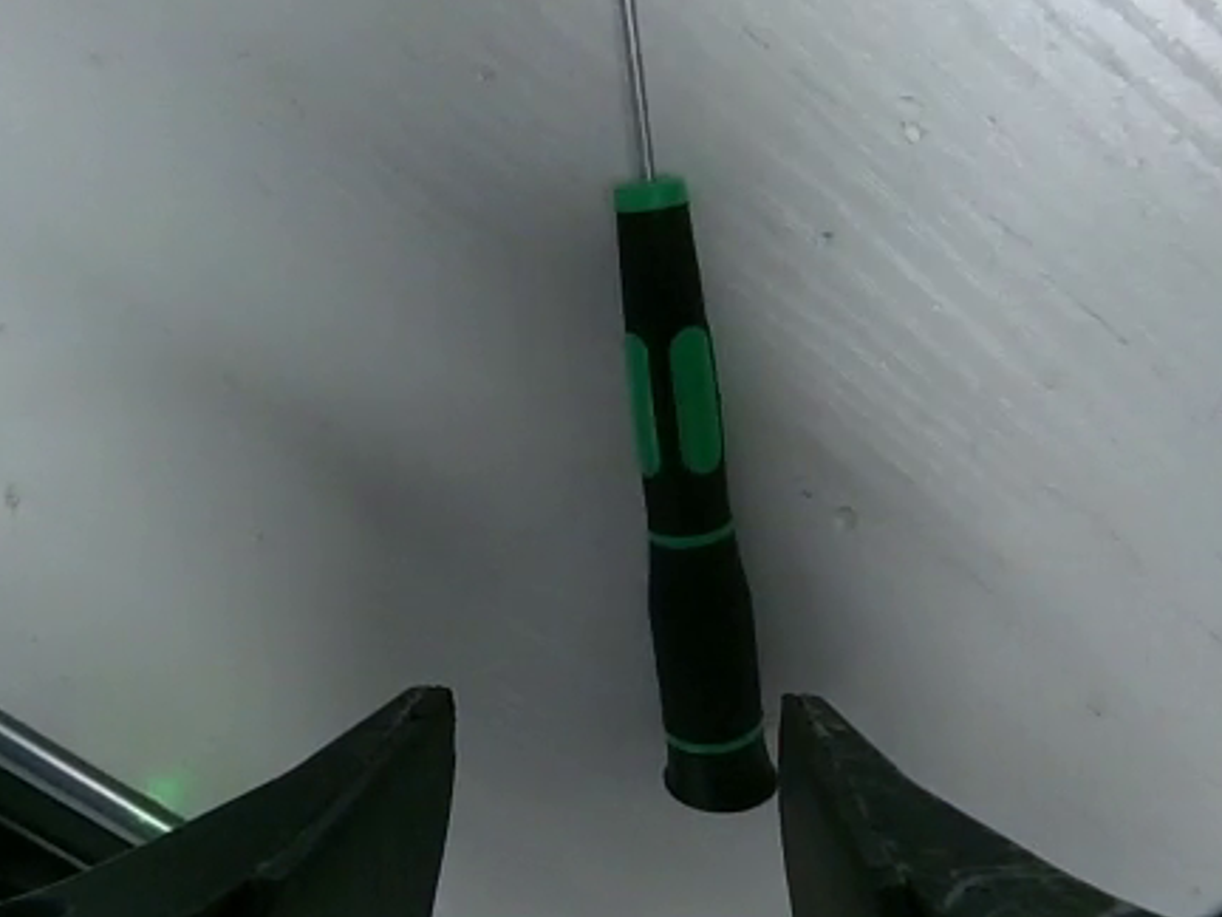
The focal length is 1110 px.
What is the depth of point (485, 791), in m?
0.208
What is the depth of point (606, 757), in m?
0.201
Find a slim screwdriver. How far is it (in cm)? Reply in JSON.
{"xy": [705, 643], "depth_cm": 17.1}
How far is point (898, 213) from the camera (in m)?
0.150
